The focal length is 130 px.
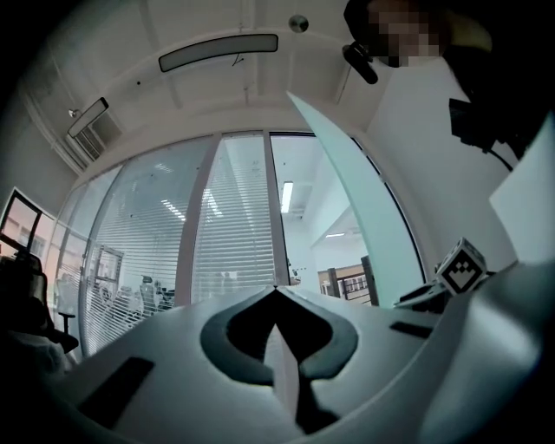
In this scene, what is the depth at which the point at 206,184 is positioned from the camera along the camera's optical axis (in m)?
0.751

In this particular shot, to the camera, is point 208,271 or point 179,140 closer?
point 208,271

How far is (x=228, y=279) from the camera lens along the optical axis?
529mm

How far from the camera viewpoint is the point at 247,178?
30.96 inches

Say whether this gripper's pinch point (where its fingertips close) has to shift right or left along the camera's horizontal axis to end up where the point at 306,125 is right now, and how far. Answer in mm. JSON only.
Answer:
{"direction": "right", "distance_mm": 282}

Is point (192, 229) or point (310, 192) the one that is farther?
point (310, 192)

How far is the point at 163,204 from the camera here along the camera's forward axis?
678mm

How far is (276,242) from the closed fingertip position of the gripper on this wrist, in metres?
0.501

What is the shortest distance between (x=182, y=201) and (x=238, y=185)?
0.366 metres

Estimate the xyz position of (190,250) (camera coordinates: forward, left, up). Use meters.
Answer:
(0.565, 0.429, -0.140)

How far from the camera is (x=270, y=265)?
1.857 feet

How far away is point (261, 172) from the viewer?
812 mm

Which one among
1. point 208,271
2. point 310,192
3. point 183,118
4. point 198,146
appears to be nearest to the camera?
point 208,271

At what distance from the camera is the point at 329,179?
2.652 metres

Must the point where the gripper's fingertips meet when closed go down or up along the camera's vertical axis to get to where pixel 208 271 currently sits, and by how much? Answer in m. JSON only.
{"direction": "down", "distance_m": 0.176}

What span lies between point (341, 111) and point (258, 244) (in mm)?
2218

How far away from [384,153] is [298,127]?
922 millimetres

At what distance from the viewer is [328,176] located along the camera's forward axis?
2.687 meters

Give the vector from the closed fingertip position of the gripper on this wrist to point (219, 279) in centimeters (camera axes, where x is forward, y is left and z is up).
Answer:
(41.5, 26.5, -20.4)

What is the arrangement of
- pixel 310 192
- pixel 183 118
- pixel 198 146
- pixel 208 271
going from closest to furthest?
pixel 208 271, pixel 198 146, pixel 183 118, pixel 310 192

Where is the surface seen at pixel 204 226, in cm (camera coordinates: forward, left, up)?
(63.0, 38.4, -2.6)

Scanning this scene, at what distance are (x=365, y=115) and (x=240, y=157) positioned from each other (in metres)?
1.750

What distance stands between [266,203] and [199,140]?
38.32 inches

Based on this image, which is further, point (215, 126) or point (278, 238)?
point (215, 126)

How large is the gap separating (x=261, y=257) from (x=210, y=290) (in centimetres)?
27.4

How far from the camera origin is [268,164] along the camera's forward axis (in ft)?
2.761

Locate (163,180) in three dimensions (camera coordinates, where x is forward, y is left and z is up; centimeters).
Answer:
(76.3, 84.6, 30.5)
